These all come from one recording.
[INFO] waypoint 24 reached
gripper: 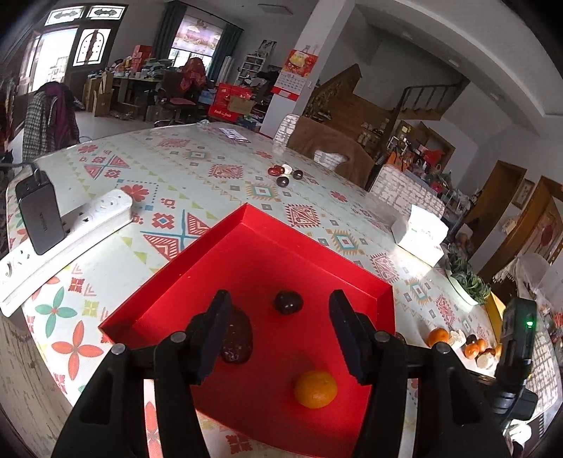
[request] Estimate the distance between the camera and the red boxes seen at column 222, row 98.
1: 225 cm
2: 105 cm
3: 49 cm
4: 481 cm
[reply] 1
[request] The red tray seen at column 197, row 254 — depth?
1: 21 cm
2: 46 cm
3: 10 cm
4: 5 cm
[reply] 1
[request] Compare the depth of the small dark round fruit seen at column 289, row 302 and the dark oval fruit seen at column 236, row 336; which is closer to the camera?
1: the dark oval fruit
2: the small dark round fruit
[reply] 1
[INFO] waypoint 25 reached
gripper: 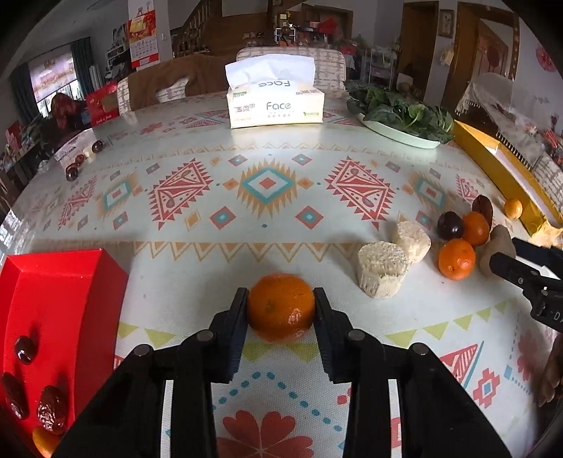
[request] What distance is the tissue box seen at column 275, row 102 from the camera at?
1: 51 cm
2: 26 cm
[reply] 2
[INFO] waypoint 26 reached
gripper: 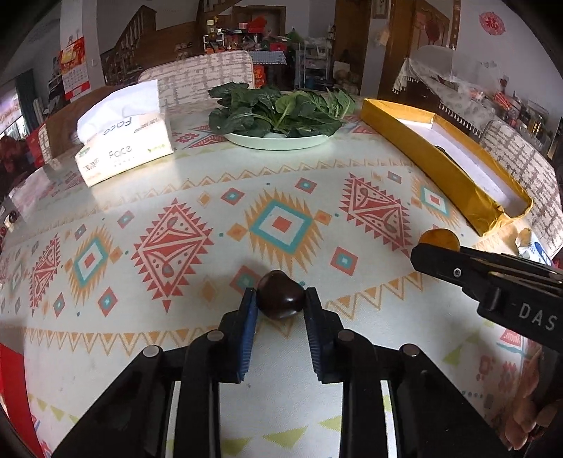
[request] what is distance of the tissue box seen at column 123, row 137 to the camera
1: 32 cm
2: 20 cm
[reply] 2
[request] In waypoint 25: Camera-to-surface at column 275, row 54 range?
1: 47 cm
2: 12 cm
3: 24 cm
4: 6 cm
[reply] 3
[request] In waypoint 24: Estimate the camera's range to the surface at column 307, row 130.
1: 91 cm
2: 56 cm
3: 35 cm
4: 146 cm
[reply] 1
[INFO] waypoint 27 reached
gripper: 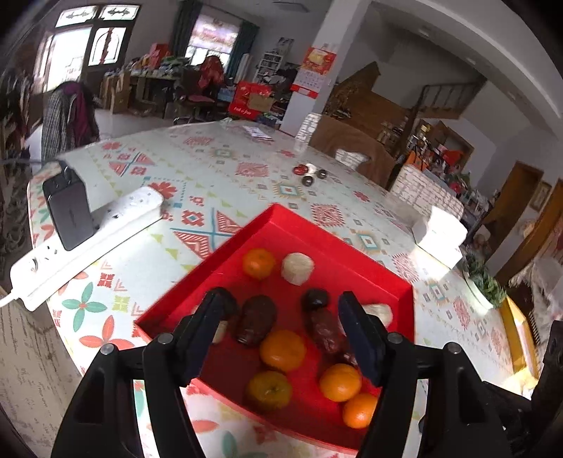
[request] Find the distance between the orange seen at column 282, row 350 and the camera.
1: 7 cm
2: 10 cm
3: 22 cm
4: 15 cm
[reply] 4
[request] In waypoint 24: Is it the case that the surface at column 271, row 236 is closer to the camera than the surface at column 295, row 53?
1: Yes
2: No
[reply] 1
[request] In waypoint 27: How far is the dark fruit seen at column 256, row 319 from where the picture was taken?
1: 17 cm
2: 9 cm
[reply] 1
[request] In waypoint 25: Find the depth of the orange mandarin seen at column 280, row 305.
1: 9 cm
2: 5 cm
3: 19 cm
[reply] 1
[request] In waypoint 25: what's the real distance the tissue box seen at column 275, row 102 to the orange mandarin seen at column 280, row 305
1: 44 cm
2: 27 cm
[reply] 2
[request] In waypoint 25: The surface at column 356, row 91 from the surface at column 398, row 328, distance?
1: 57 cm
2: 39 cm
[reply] 2
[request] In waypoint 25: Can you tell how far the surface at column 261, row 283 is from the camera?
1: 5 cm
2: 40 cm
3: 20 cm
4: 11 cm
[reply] 4
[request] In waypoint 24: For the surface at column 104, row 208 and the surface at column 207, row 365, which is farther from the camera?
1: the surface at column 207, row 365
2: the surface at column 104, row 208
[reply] 2
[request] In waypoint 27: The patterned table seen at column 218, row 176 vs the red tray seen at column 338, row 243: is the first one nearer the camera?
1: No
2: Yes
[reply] 1
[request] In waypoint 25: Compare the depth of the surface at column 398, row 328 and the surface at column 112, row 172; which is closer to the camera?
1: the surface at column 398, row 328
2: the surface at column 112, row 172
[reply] 1
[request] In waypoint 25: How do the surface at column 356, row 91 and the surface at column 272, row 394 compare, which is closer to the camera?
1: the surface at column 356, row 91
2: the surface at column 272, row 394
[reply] 2
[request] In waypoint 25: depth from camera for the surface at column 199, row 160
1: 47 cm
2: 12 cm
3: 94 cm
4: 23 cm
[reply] 4
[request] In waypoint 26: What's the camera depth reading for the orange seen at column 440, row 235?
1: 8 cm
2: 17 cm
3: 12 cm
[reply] 3
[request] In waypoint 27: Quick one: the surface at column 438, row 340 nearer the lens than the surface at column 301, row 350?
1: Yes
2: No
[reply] 2
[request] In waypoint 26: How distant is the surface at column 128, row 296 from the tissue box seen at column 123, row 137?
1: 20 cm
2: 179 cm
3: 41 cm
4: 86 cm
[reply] 1
